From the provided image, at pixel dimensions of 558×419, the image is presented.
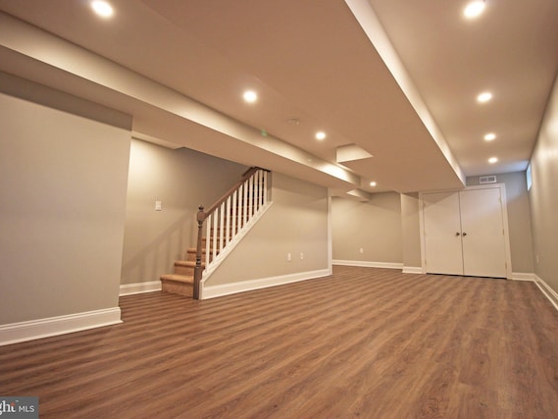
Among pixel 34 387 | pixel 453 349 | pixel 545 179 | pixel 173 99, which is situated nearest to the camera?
pixel 34 387

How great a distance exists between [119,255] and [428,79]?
3.40m

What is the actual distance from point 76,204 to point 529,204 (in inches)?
305

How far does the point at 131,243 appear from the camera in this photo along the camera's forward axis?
4.33 metres

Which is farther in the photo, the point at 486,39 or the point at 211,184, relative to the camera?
the point at 211,184

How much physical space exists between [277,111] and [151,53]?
4.66 ft

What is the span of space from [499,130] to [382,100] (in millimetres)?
2562

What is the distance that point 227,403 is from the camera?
1398 millimetres

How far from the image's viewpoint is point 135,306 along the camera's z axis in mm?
3431

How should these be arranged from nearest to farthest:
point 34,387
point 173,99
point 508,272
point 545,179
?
point 34,387 < point 173,99 < point 545,179 < point 508,272

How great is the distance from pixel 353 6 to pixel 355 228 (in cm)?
758

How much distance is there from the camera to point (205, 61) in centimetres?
240

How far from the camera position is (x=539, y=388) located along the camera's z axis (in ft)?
5.13

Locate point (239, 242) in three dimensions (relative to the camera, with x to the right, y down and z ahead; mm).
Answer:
(-608, 518, 4540)

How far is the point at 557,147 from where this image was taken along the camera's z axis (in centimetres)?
285

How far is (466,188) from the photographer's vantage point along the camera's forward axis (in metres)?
6.58

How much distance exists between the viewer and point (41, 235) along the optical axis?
236 centimetres

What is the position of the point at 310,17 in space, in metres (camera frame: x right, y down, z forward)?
(0.18, -1.09, 1.64)

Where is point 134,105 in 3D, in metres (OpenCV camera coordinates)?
(-1.34, -0.97, 2.73)

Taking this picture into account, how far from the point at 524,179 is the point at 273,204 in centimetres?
545

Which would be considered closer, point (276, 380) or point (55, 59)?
point (276, 380)

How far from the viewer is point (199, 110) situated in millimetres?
3118
